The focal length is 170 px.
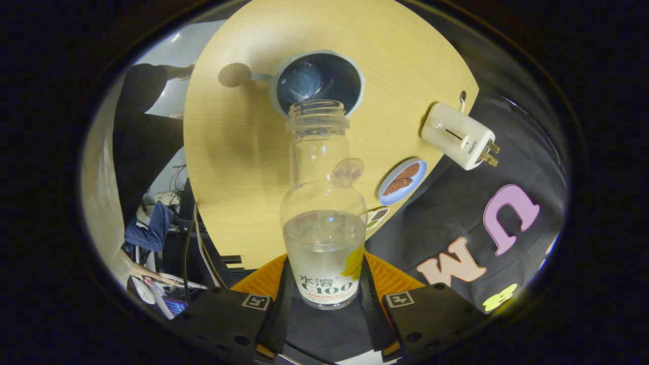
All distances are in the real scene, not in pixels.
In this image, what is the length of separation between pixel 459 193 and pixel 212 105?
0.958 meters

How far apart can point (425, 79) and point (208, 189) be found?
561mm

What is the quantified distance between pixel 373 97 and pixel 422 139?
9.83 inches

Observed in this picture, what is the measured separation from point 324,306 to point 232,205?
1.065 ft

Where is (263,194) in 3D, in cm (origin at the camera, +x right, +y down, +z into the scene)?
(-14.6, 1.6, 35.5)

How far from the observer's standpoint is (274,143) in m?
0.270

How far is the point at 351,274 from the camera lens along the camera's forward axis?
10.7 cm

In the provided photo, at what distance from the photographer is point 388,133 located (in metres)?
0.355

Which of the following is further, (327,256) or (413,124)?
(413,124)

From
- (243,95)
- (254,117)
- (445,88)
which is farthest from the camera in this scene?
(445,88)

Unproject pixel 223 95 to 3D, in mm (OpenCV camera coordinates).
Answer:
(-154, -157, 168)

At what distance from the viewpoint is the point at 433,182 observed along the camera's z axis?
2.498ft

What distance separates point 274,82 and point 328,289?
0.202 metres

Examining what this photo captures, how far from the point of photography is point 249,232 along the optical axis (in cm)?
45.0

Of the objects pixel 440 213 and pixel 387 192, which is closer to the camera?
pixel 387 192

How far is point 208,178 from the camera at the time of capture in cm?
26.4

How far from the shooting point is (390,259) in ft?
2.926

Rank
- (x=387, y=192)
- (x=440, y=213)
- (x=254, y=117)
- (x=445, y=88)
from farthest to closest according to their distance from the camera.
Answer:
(x=440, y=213) → (x=387, y=192) → (x=445, y=88) → (x=254, y=117)

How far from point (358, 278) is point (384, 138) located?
0.348m

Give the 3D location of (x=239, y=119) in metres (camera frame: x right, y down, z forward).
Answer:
(-0.139, -0.124, 0.211)

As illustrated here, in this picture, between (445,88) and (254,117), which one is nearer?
(254,117)

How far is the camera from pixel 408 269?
0.785 meters

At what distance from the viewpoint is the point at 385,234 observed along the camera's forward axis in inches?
37.43
